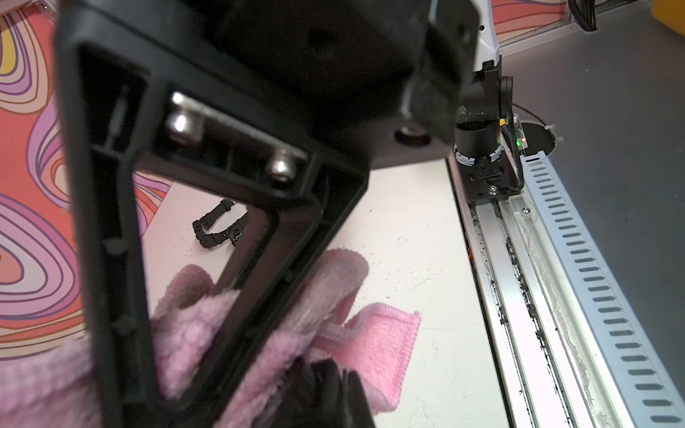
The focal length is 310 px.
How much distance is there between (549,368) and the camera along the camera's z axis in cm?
29.9

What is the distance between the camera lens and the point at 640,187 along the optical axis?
0.371 metres

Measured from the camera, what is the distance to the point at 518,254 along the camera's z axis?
1.233 ft

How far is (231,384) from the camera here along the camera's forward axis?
2.93 inches

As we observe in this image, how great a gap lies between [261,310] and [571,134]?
529 millimetres

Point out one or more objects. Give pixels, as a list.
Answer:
- cloth [380,349]

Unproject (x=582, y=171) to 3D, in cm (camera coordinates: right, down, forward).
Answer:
(31.4, -5.2, 41.0)

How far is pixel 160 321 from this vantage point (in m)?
0.070

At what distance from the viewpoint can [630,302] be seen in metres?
0.306

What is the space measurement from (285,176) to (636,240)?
0.424 meters

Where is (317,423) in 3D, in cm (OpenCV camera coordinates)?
(-0.6, 4.4, 6.9)

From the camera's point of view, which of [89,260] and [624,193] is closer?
[89,260]

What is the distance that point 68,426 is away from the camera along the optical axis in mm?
56

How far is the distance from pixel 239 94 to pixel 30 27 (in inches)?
35.70

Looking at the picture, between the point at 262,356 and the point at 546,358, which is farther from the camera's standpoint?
the point at 546,358

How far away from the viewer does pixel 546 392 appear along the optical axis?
28.8cm

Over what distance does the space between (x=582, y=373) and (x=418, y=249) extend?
0.205 m
